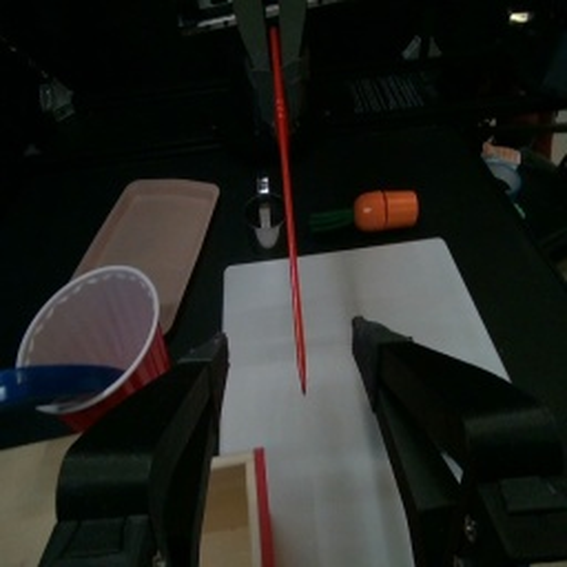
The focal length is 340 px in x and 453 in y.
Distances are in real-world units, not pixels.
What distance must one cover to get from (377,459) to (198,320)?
22.2cm

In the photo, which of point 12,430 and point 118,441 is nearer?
point 118,441

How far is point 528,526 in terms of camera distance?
0.225 feet

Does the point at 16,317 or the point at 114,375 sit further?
the point at 16,317

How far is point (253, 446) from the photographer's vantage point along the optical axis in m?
0.30

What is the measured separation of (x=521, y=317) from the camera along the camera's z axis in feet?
1.19

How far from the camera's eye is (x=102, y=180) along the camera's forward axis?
0.57 metres

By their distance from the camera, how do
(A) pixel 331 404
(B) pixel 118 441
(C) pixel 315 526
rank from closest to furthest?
(B) pixel 118 441 < (C) pixel 315 526 < (A) pixel 331 404

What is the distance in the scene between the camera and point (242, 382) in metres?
0.34

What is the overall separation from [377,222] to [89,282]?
0.32 m

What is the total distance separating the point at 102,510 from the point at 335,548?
0.23 meters

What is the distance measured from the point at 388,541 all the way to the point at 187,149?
53.8 centimetres

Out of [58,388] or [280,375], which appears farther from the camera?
[280,375]

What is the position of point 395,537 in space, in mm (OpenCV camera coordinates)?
(84, 141, 257)

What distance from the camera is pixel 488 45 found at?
680mm

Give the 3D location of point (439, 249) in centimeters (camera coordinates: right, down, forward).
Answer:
(19.3, -3.8, 42.3)

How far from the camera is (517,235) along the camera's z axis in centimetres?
43.2

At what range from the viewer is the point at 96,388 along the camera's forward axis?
0.713ft

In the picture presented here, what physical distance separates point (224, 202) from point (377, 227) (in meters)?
0.23

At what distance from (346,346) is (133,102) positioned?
0.64 metres

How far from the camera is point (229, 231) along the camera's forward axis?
1.563ft

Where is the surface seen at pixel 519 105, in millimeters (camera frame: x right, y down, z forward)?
(407, -239, 583)

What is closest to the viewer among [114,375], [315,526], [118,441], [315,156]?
[118,441]
